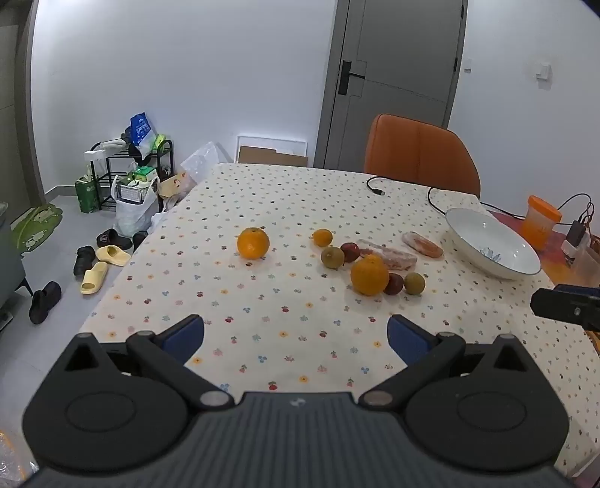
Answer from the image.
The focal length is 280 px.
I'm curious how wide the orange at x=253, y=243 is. About 3.9cm, judging by the image.
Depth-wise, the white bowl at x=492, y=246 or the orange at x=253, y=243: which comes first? The orange, I think.
